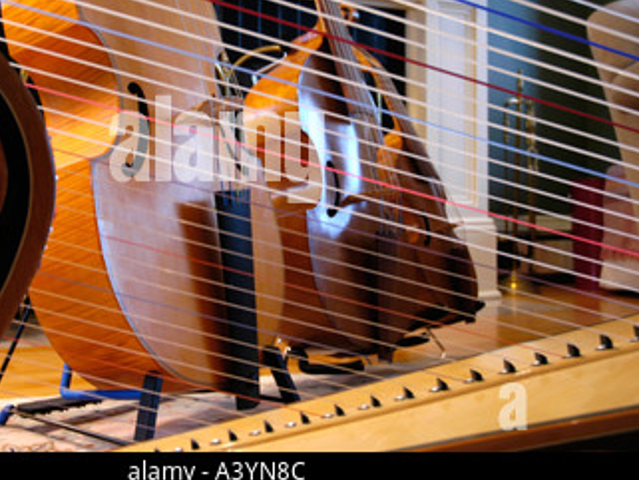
The wooden instrument body at (353, 216) lies at roughly 3.32 metres from the camera.
The depth of the f-hole sound hole at (144, 132) is 2.56 metres.
The straight-line distance between the instrument neck at (335, 22) and the wooden instrument body at (353, 216) is 0.54 metres.
The camera is separated from the instrument neck at (335, 22) by 3.43 metres.
The real-world distance between the f-hole sound hole at (144, 132) and the spot at (12, 243) is approximately 0.83 metres.
